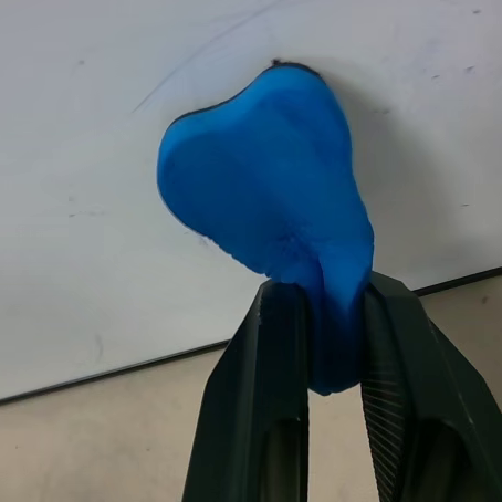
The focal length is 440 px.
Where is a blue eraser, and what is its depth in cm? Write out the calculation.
Position in the image: (254, 167)
Edges: (224, 103), (361, 352)
Apparent size = √((361 − 224)² + (352 − 103)²) = 284 px
Real size ≈ 5.4 cm
Depth = focal length × real size / apparent size = 440 × 5.4 / 284 = 8.4 cm
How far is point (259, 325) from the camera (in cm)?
7.4
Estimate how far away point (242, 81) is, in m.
0.081
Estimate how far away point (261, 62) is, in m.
0.079
